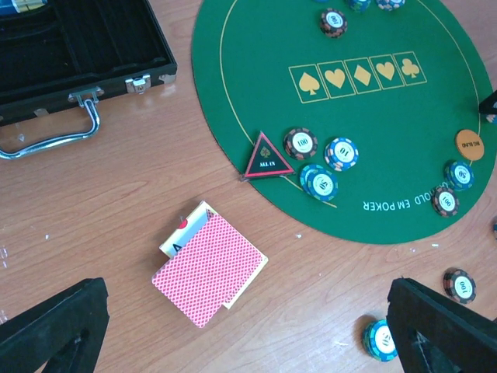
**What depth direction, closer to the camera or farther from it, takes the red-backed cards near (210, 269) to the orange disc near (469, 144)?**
farther

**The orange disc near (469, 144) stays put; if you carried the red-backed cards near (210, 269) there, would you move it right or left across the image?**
right

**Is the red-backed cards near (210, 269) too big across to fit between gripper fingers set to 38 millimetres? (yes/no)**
yes

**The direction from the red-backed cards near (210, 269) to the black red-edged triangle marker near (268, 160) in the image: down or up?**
up

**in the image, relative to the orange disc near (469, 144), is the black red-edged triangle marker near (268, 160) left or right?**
left

